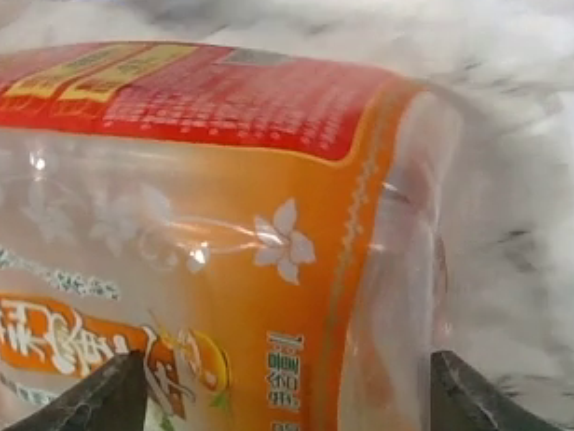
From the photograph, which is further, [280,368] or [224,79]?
[224,79]

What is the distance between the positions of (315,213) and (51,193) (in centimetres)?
5.1

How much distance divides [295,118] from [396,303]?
0.035m

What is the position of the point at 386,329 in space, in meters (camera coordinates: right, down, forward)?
(0.017, 0.019, 0.122)

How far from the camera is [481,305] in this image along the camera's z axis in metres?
0.185

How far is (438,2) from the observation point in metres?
0.170

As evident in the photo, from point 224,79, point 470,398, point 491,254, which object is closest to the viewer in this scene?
point 470,398

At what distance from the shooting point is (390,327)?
0.400ft

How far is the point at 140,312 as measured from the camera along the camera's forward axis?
0.131 metres

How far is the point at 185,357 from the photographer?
0.129 meters

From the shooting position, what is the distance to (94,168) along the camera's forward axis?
12.8cm

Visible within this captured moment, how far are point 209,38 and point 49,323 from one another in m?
0.088

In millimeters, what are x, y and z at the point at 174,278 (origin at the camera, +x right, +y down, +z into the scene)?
(-19, 11, 125)

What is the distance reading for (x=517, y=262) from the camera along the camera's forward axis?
17.8cm

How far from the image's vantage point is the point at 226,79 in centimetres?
14.7

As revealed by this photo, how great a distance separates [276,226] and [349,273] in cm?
1.4

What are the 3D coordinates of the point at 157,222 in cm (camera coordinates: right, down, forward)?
(-2.2, 0.1, 12.4)

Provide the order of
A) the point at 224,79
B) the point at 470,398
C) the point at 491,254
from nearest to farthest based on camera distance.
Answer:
the point at 470,398 < the point at 224,79 < the point at 491,254

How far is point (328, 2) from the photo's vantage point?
0.590 feet

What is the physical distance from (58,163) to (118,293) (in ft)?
0.083

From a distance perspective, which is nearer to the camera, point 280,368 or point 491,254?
point 280,368

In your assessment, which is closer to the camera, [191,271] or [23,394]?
[191,271]

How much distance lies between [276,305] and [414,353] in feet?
0.092
